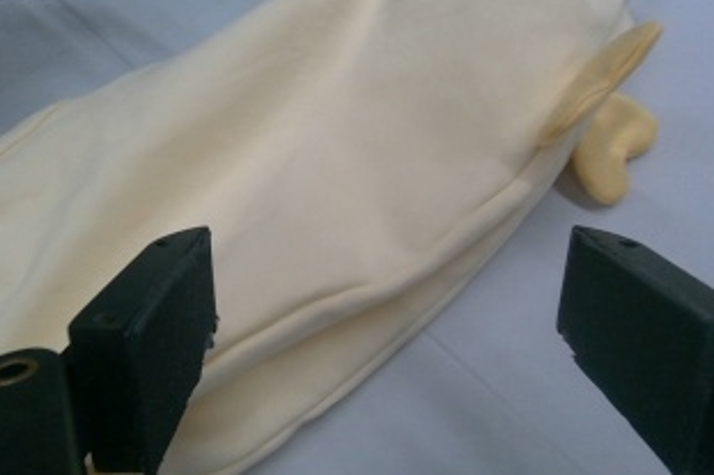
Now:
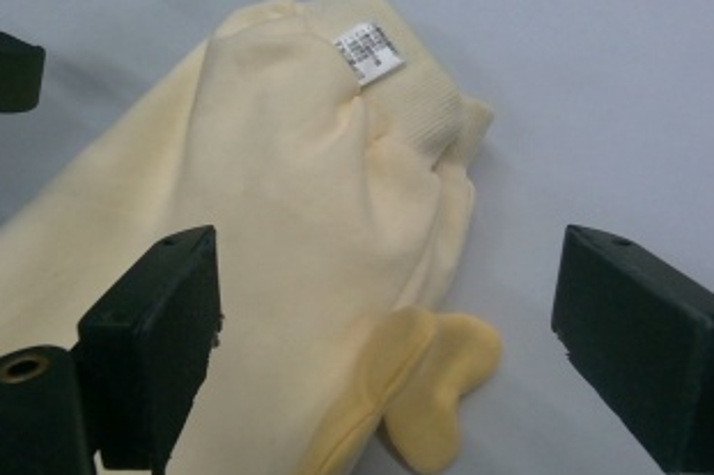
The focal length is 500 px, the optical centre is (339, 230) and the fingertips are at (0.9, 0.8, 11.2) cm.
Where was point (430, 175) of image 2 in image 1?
out of view
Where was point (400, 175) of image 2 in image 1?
out of view
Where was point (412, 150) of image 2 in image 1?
out of view
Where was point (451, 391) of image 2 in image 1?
[621, 149]
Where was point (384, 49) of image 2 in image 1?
out of view
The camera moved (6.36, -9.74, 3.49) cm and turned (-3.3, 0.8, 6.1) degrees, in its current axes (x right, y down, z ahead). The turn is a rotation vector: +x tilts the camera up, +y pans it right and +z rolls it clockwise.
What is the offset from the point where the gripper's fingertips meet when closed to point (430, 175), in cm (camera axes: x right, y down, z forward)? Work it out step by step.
Match in image 1: out of view, so can't triangulate
Depth ≈ 14.3 cm
Right of the camera = (x − centre x) × depth ÷ focal length = (430 − 339) × 14.3 ÷ 500 = 2.6 cm
Down from the camera = (y − centre y) × depth ÷ focal length = (175 − 230) × 14.3 ÷ 500 = -1.6 cm
Offset = (right, down, depth) − fingertips = (2.6, -1.6, 14.3) − (0.9, 0.8, 11.2) = (1.7, -2.4, 3.1) cm
Would closing now pinch that exact spot? no
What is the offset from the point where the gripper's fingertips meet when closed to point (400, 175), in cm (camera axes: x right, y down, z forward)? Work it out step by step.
Match in image 1: out of view, so can't triangulate
Depth ≈ 14.1 cm
Right of the camera = (x − centre x) × depth ÷ focal length = (400 − 339) × 14.1 ÷ 500 = 1.7 cm
Down from the camera = (y − centre y) × depth ÷ focal length = (175 − 230) × 14.1 ÷ 500 = -1.6 cm
Offset = (right, down, depth) − fingertips = (1.7, -1.6, 14.1) − (0.9, 0.8, 11.2) = (0.8, -2.4, 2.9) cm
Would closing now pinch that exact spot? no
